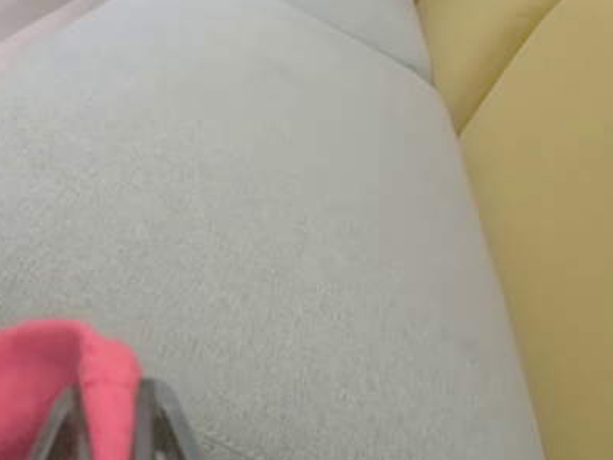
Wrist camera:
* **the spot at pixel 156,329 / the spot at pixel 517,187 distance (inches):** 27.8
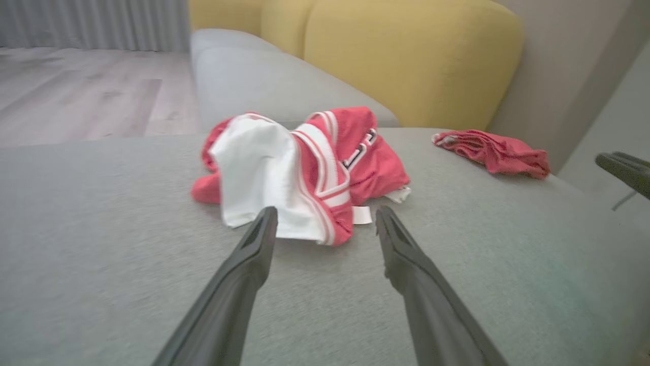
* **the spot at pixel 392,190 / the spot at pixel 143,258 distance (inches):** 9.5
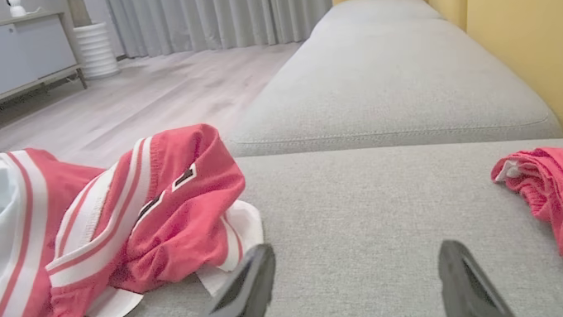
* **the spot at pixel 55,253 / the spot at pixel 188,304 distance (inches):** 3.6
